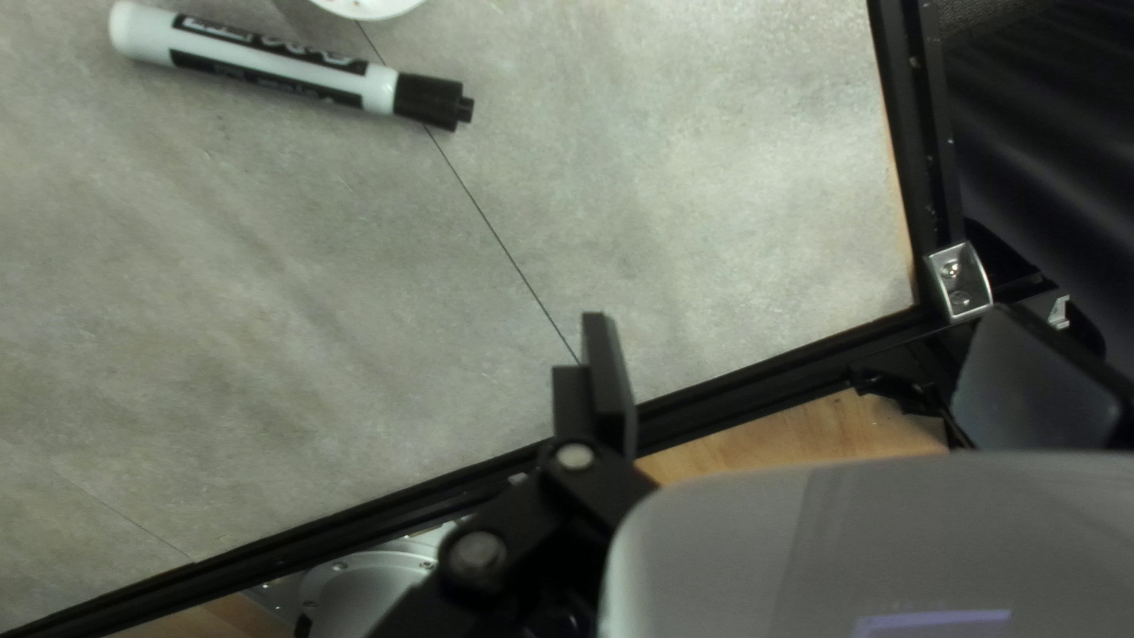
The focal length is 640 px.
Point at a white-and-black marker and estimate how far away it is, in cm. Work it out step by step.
Position in the image: (159, 36)
Endpoints: (284, 91), (296, 44)
Apparent size = √((296 - 284)² + (91 - 44)²) = 49 px
Actual size ≈ 1.5 cm
Distance from the camera = focal length × actual size / apparent size = 640 × 1.5 / 49 = 19.6 cm
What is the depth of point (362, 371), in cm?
30.7
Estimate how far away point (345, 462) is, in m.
0.345
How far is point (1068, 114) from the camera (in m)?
0.339
